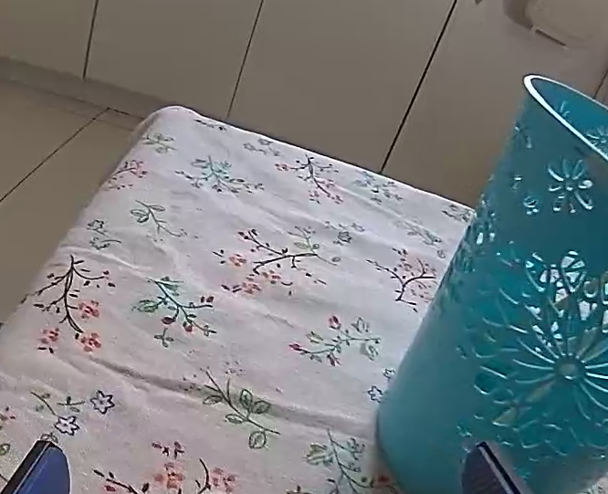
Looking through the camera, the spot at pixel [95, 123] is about 123.4cm away.
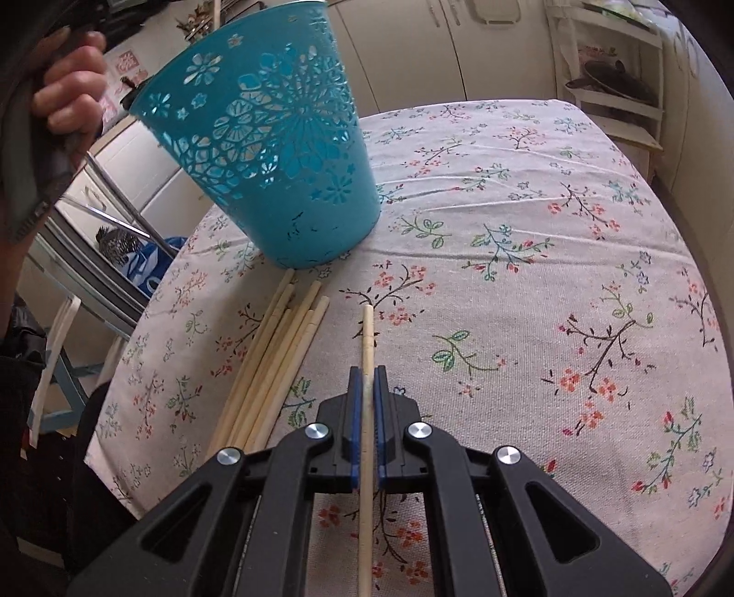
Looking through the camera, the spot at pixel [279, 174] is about 12.9cm away.
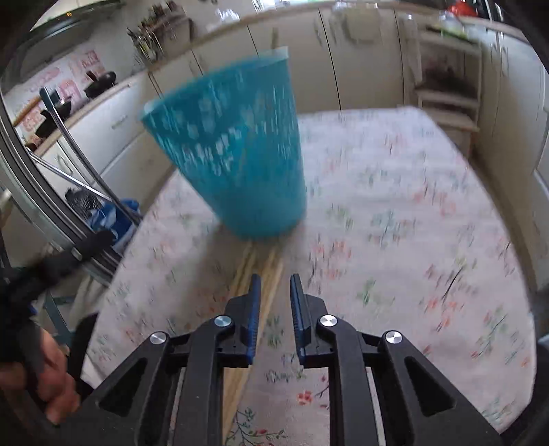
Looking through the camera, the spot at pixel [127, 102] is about 85.4cm away.
